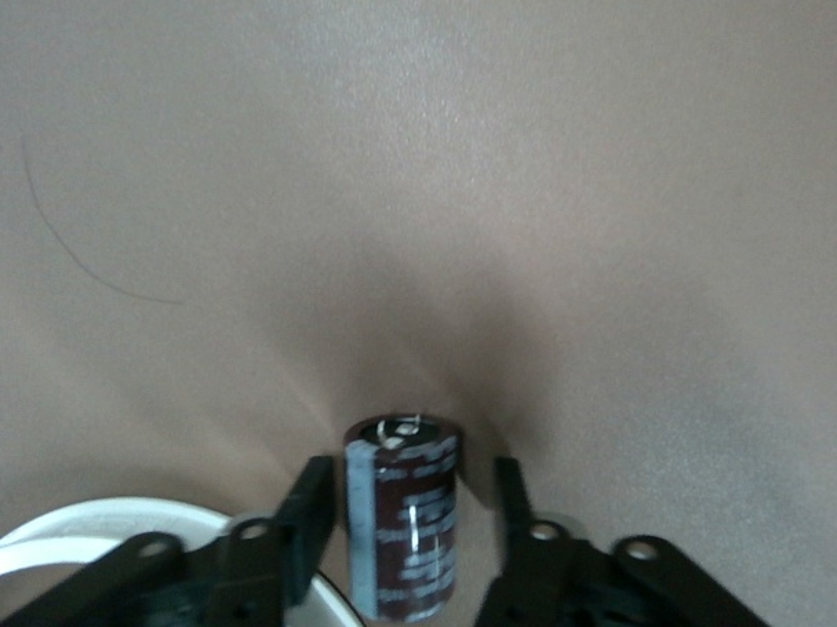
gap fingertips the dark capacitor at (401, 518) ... 0.030 metres
